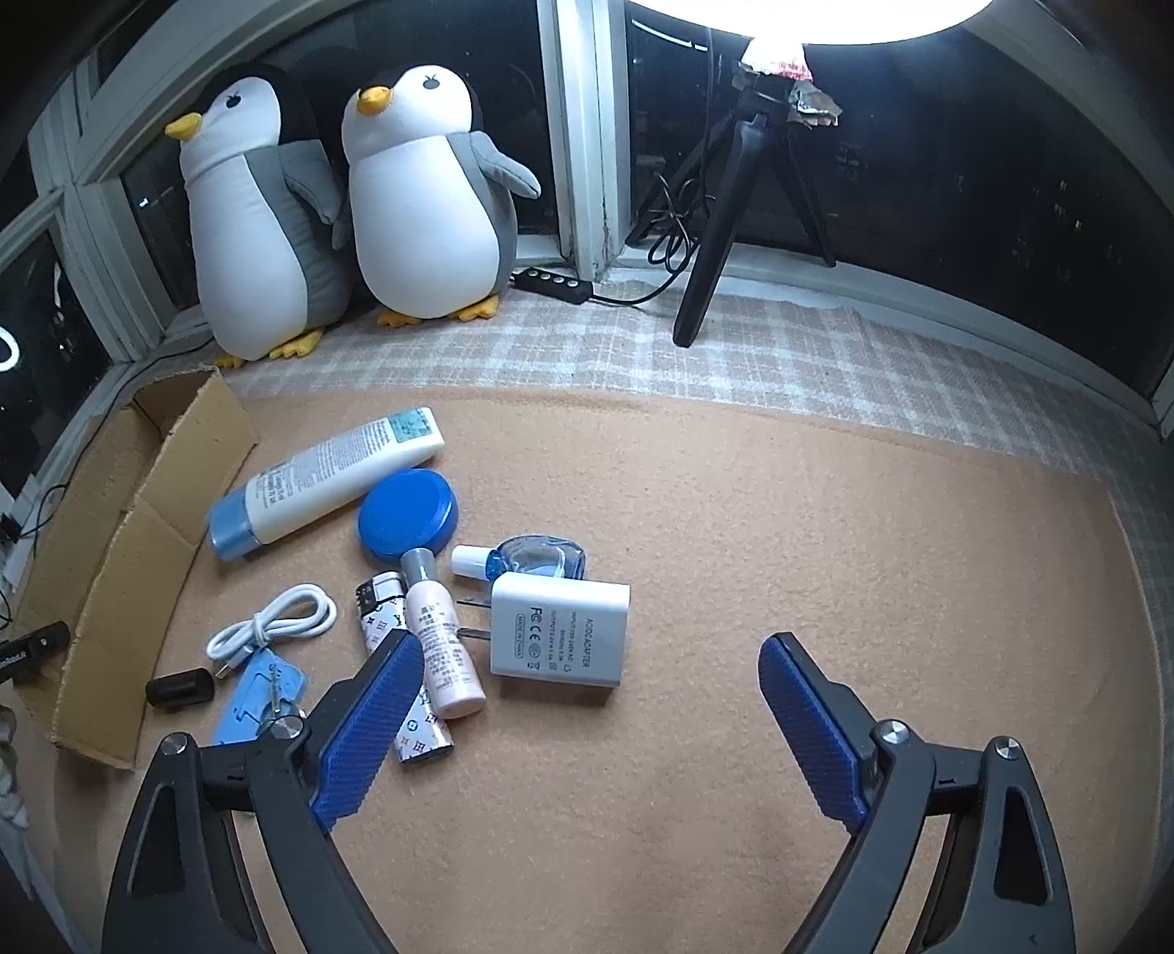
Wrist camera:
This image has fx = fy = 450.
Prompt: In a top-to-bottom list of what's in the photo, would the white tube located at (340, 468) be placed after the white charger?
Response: No

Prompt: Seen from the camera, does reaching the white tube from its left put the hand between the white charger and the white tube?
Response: No

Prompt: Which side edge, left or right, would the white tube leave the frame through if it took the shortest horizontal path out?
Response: Left

